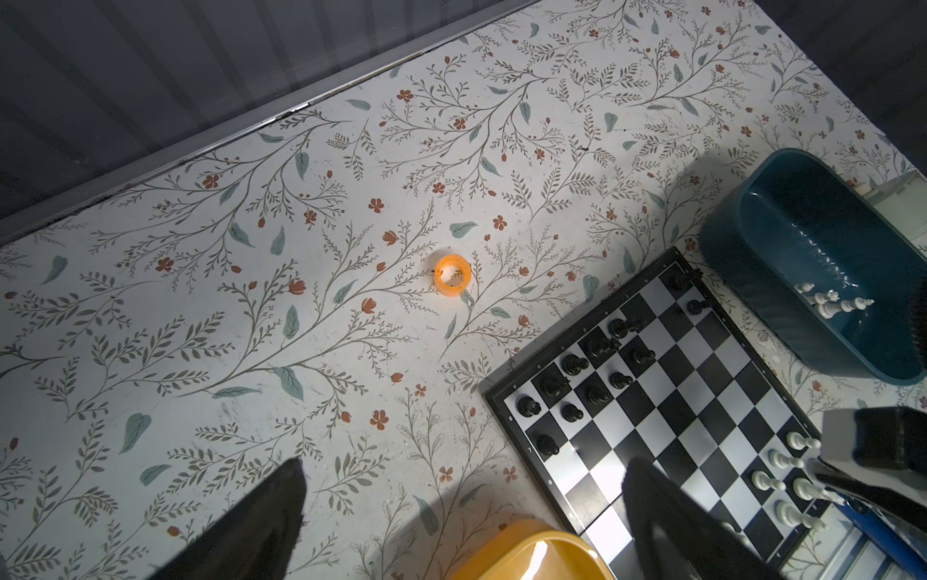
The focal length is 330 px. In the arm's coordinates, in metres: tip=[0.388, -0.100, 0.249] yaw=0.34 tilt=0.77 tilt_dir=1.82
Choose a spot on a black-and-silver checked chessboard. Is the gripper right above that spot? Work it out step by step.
Black-and-silver checked chessboard: pixel (706, 409)
Spot straight below the gripper: (439, 422)
Gap right in the picture: about 0.277 m
Gap up in the picture: about 0.010 m
Picture right, in the arm's axes = (cos(yaw), sin(yaw)) = (cos(0.34), sin(0.34)) = (0.943, 0.333)
Picture up, in the arm's axes = (-sin(yaw), cos(yaw)) = (-0.333, 0.943)
Move = gap right * picture right + gap up * picture up = 0.277 * (0.943, 0.333) + 0.010 * (-0.333, 0.943) = (0.258, 0.102) m
Goal = tip + move = (0.388, -0.100) + (0.258, 0.102) = (0.646, 0.002) m
Distance to move = sqrt(0.258^2 + 0.102^2) = 0.277 m
Lined up (within 0.02 m)? 0.277 >= 0.02, so no
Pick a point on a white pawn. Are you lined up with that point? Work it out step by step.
White pawn: pixel (780, 460)
Spot straight below the gripper: (439, 422)
Gap right in the picture: about 0.343 m
Gap up in the picture: about -0.035 m
Picture right, in the arm's axes = (cos(yaw), sin(yaw)) = (cos(0.34), sin(0.34)) = (0.943, 0.333)
Picture up, in the arm's axes = (-sin(yaw), cos(yaw)) = (-0.333, 0.943)
Move = gap right * picture right + gap up * picture up = 0.343 * (0.943, 0.333) + (-0.035) * (-0.333, 0.943) = (0.335, 0.081) m
Goal = tip + move = (0.388, -0.100) + (0.335, 0.081) = (0.723, -0.019) m
Distance to move = sqrt(0.335^2 + 0.081^2) = 0.345 m
Lined up (within 0.02 m)? 0.345 >= 0.02, so no
